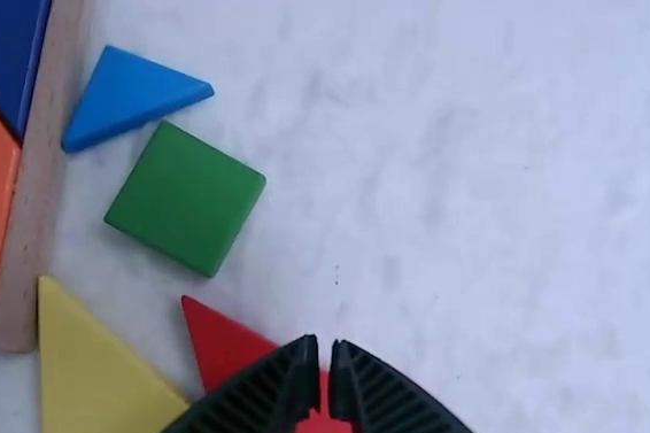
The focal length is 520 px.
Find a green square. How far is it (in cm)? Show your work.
Position in the image: (185, 201)
Edge pixels: (133, 170), (239, 229)
Size in the image = √((239 − 133)² + (229 − 170)²) = 121 px
Real size ≈ 3.6 cm
Depth = focal length × real size ÷ size in the image = 520 × 3.6 ÷ 121 = 15.5 cm
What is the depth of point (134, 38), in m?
0.17
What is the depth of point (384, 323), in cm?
16.7
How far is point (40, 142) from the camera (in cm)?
15.4
